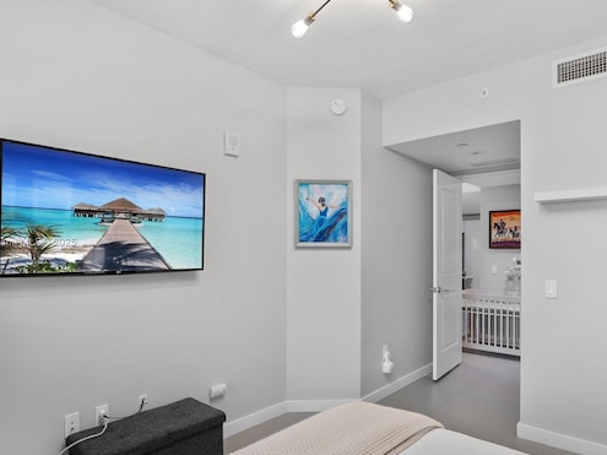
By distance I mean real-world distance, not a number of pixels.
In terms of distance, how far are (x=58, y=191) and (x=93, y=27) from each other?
0.96 meters

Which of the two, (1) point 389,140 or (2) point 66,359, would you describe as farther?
(1) point 389,140

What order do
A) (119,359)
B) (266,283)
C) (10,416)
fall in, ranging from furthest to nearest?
1. (266,283)
2. (119,359)
3. (10,416)

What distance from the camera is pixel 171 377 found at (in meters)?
2.64

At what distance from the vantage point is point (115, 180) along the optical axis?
93.3 inches

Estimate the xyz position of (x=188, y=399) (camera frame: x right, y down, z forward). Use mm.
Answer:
(-725, 1085, 2611)

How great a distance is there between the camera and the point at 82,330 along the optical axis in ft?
7.42

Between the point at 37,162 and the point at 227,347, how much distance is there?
1666 millimetres

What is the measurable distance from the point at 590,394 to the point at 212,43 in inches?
133

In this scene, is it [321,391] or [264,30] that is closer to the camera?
[264,30]

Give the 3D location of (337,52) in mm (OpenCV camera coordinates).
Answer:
(241, -1211, 2938)

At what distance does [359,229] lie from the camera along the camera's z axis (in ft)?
11.3

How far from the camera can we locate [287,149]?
3.49m

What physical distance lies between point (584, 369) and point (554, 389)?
9.4 inches

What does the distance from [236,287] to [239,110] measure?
1.30 meters

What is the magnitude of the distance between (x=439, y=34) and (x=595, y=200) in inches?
57.3

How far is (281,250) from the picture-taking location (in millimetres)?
3411

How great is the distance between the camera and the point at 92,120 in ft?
7.71

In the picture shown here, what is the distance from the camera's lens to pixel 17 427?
2.02 meters

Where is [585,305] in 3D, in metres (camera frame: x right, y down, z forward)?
(1.84, 0.51, 2.67)

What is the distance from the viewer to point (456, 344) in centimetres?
466

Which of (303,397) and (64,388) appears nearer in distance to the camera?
(64,388)

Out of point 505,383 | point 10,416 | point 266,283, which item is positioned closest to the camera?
point 10,416
